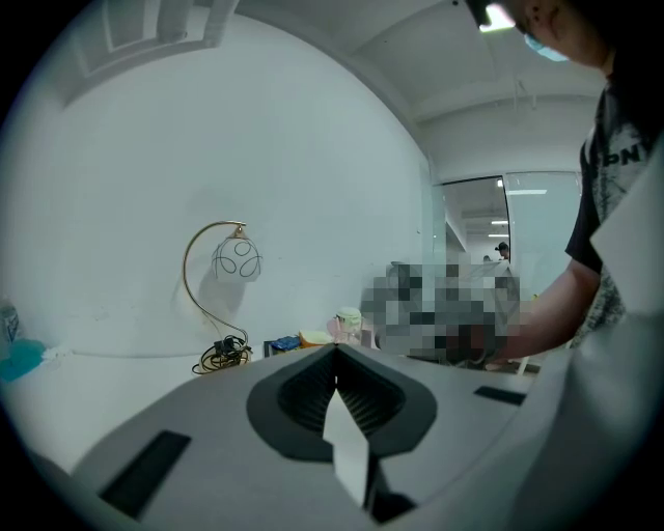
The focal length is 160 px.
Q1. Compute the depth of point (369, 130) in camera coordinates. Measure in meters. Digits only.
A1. 0.850

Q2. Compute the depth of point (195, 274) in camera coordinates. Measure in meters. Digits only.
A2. 0.367

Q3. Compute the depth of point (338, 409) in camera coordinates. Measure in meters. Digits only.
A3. 0.265

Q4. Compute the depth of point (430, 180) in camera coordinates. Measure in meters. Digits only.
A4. 1.659

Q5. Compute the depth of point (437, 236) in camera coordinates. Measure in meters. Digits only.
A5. 1.730

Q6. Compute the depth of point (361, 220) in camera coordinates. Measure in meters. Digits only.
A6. 0.820

